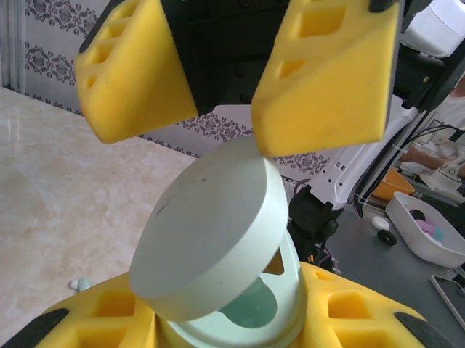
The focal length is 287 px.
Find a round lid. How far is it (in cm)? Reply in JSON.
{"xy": [207, 239], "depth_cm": 5.8}
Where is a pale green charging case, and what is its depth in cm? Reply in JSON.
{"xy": [240, 319], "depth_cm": 6.6}
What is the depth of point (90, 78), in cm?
9.9
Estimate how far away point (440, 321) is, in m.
0.574
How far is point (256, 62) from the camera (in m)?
0.137
